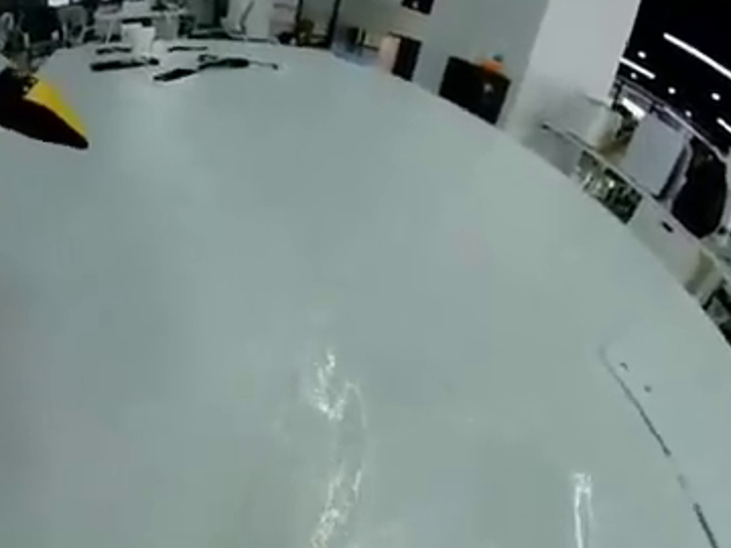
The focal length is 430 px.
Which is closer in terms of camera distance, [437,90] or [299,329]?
[299,329]

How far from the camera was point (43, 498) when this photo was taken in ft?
0.431

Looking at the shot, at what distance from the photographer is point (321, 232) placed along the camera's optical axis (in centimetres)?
38.1

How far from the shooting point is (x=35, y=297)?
0.222m

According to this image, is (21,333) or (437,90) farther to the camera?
(437,90)

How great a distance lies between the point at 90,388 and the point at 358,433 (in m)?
0.150

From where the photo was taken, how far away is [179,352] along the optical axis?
0.226 m

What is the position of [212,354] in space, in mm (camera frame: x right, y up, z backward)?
(-88, -45, -233)

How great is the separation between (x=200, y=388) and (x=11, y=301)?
5.95 inches

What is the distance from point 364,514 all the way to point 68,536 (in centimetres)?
14.2

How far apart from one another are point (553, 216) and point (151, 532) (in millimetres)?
732

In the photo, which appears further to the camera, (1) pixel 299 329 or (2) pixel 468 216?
(2) pixel 468 216

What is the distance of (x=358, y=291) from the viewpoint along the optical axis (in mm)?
327

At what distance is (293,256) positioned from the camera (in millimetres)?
337

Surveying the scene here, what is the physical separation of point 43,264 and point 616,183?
3.387 m

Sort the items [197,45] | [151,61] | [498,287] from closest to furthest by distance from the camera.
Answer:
1. [498,287]
2. [151,61]
3. [197,45]

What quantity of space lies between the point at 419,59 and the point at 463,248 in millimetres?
2906

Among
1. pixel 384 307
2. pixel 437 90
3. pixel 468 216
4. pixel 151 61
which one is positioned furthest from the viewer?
pixel 437 90

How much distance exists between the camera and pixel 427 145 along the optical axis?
0.759m

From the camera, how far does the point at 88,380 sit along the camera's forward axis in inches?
7.46

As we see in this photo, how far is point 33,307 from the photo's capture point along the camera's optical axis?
0.703 feet

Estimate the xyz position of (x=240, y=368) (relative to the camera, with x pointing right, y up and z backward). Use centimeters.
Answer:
(-7.1, -5.3, -23.2)

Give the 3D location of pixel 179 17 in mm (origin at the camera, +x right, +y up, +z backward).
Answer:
(-1920, 3230, -4141)
